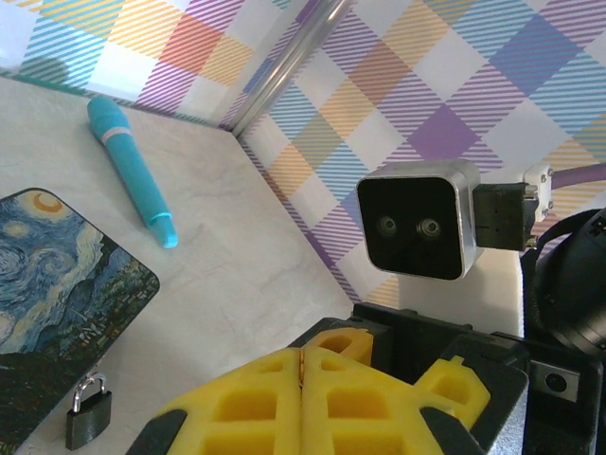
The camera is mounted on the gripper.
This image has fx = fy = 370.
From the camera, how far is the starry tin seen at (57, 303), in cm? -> 24.5cm
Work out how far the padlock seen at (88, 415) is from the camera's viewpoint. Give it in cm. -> 25.8cm
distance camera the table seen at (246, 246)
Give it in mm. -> 571mm
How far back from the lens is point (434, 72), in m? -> 0.648m
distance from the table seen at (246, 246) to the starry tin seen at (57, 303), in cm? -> 33.7cm
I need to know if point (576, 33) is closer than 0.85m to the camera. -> yes
